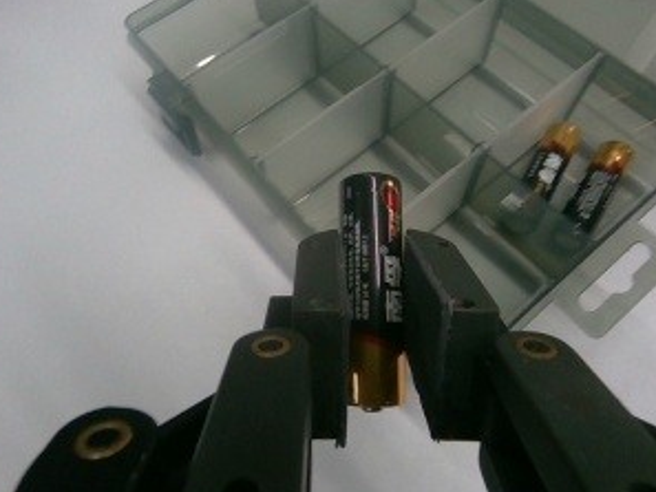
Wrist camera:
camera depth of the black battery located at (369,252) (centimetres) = 10
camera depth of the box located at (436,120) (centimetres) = 18
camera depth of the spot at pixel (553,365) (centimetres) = 7
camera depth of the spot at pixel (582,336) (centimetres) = 18
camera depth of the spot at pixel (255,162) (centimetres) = 17
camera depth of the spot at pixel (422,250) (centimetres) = 9
